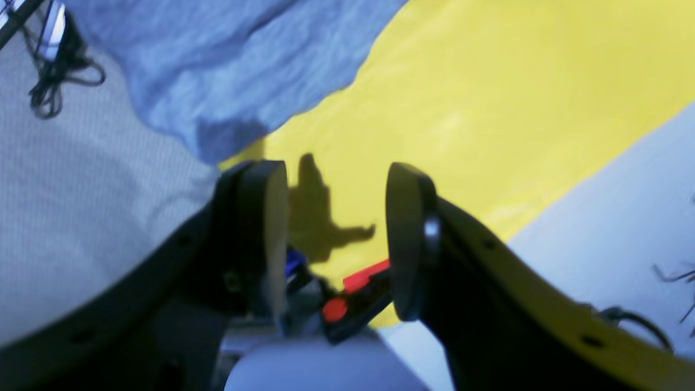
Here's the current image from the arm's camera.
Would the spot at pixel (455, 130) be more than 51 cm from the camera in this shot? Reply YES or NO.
NO
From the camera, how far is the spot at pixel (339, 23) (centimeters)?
From the viewpoint of this photo, the spot at pixel (339, 23) is 22.0 cm away.
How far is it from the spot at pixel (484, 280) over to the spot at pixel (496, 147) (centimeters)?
Going straight from the spot at pixel (484, 280) to the spot at pixel (496, 147) covers 27.0 cm.
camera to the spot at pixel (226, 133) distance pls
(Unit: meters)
The camera is separated from the spot at pixel (226, 133) by 0.229 m.
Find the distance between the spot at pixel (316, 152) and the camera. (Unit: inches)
From where the picture was taken, the spot at pixel (316, 152) is about 10.7 in away.
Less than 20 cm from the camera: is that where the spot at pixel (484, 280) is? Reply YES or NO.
YES
